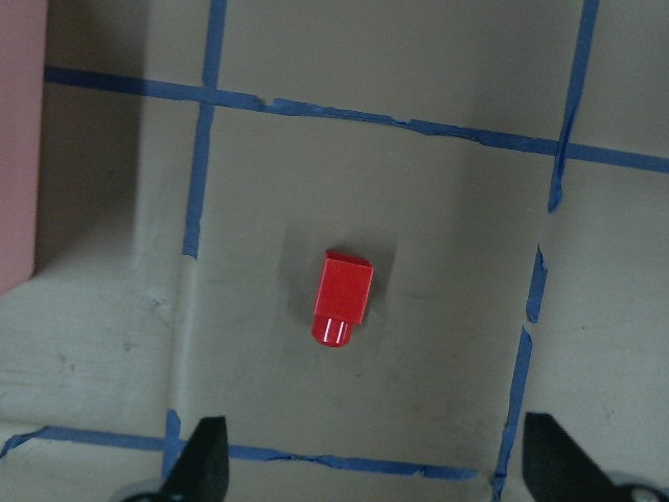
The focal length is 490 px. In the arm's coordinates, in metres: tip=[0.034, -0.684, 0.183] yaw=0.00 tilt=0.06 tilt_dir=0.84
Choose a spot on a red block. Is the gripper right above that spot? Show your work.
Red block: at (342, 297)
Spot straight below the gripper: (346, 328)
Error right in the image ≈ -0.003 m
Error up in the image ≈ 0.020 m
Image right, in the arm's axes = (cos(yaw), sin(yaw)) = (cos(0.00), sin(0.00)) = (1.000, 0.000)
Image up, in the arm's axes = (-sin(yaw), cos(yaw)) = (0.000, 1.000)
Move = error right * image right + error up * image up = -0.003 * (1.000, 0.000) + 0.020 * (0.000, 1.000) = (-0.003, 0.020) m
Goal = tip + move = (0.034, -0.684) + (-0.003, 0.020) = (0.031, -0.664) m
Length of the move = sqrt((-0.003)^2 + 0.020^2) = 0.02022 m
Lined up (within 0.02 m)? 0.02022 >= 0.02, so no
